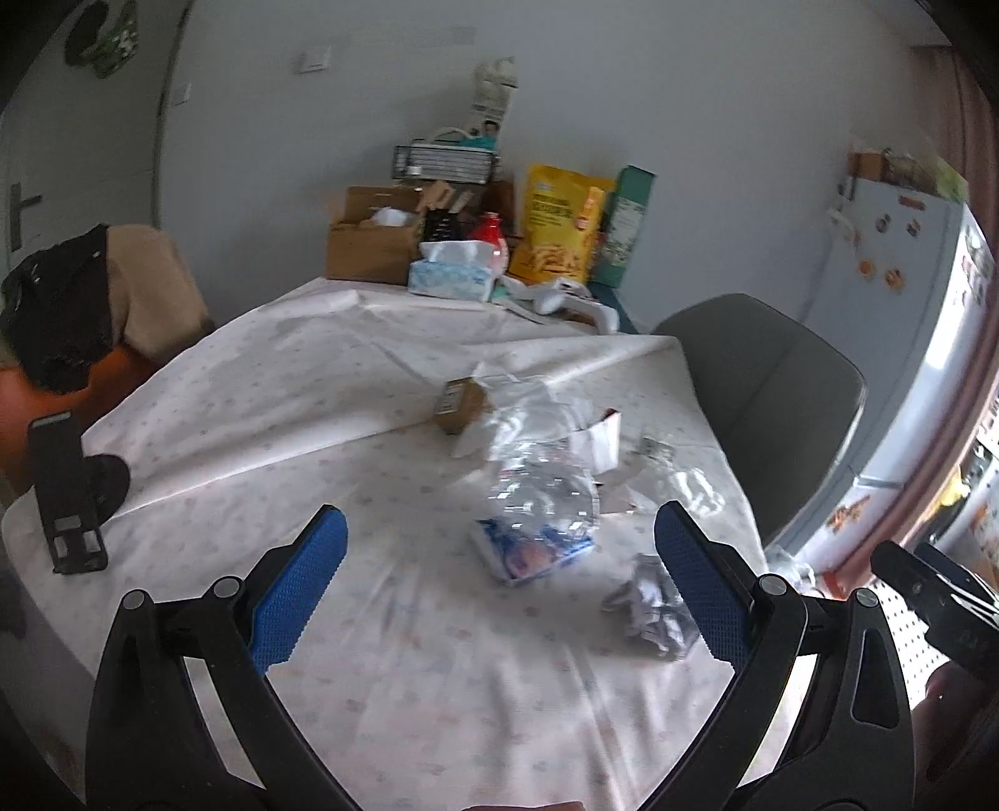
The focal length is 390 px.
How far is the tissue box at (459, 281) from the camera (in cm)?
66.9
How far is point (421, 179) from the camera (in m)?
0.85
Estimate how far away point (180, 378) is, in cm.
32.1
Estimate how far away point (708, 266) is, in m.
1.01
